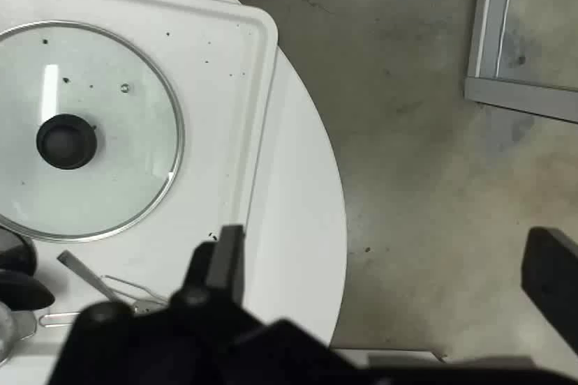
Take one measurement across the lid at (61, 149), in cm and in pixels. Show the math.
Real span: about 24.0 cm
Endpoints: (59, 241), (65, 22)
Span in the image = sqrt((65 - 59)^2 + (241 - 22)^2) = 219 px
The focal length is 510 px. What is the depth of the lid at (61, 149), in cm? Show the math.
Distance from the camera = focal length * real span / span in the image = 510 * 24.0 / 219 = 55.9 cm
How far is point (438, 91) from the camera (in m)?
1.347
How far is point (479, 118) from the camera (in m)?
1.394
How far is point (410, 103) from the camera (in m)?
1.336
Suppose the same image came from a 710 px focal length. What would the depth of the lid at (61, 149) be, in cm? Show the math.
Distance from the camera = focal length * real span / span in the image = 710 * 24.0 / 219 = 77.8 cm
